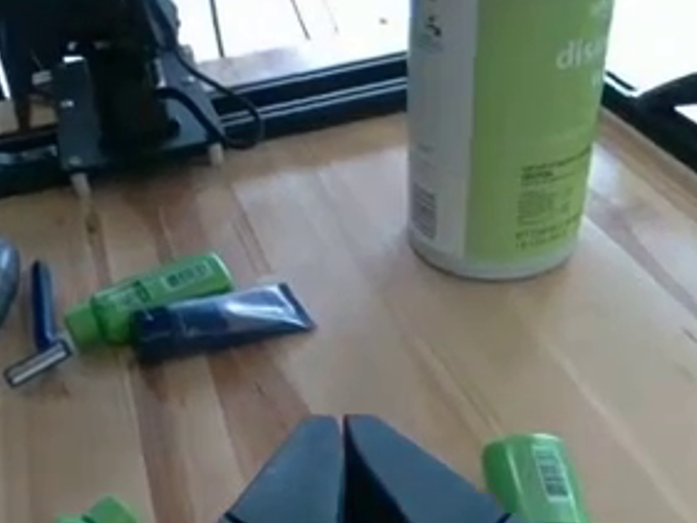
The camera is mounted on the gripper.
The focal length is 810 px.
Which has the larger distance to the camera, the surface at x=383, y=192 or the surface at x=551, y=23? Format: JSON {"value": "surface at x=383, y=192"}
Which has the larger distance to the camera, the surface at x=596, y=239 or the surface at x=641, y=395? Format: JSON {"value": "surface at x=596, y=239"}
Along the viewing direction, how far away is the surface at x=48, y=323, in centimeters? Format: JSON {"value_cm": 45.9}
Find out if the surface at x=559, y=390 is farther than 20 cm from the camera
Format: JSON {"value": true}
Please report the distance between the lens and the surface at x=603, y=306. I need it in centimeters. Format: JSON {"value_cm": 46.8}
What's the 3D distance the surface at x=551, y=23 to the surface at x=603, y=306, in centimeters? Format: JSON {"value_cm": 16.3}
Q: distance between the surface at x=596, y=239 and the surface at x=641, y=395, in centimeters? Format: JSON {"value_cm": 13.5}
